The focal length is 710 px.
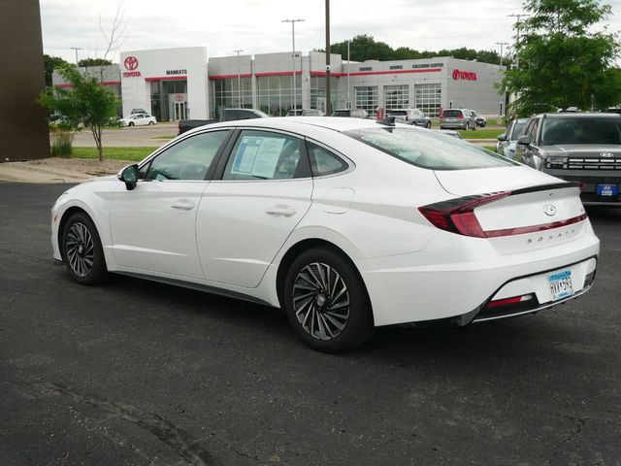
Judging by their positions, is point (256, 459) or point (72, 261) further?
point (72, 261)

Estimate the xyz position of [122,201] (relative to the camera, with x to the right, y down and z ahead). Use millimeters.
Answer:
(-1681, -282, 6312)

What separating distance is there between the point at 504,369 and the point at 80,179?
54.5ft

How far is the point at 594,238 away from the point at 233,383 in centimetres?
278

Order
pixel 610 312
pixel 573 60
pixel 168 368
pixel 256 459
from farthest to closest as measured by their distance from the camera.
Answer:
pixel 573 60, pixel 610 312, pixel 168 368, pixel 256 459

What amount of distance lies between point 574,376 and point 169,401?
2.53 m

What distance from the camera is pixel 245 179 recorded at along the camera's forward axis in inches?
214

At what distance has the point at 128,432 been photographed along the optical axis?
12.2ft

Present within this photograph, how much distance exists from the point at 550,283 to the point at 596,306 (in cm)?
196

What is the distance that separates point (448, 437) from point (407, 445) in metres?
0.24

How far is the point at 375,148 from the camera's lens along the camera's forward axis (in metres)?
4.92

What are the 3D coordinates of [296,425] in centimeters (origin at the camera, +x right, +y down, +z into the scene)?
(-8, 103, 379)

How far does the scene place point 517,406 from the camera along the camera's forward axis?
4.02 m

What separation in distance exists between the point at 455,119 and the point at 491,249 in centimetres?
5220

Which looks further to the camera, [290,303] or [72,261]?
[72,261]

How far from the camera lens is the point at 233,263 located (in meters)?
5.37

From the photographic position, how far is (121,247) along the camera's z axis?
6.33 metres

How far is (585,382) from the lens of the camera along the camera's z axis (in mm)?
4355

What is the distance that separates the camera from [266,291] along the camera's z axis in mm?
5227

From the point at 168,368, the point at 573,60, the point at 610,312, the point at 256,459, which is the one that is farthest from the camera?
the point at 573,60

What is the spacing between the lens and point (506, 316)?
4309 mm

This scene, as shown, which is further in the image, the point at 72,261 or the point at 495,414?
the point at 72,261

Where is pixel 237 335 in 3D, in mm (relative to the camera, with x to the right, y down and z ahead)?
(-561, 784, 5398)
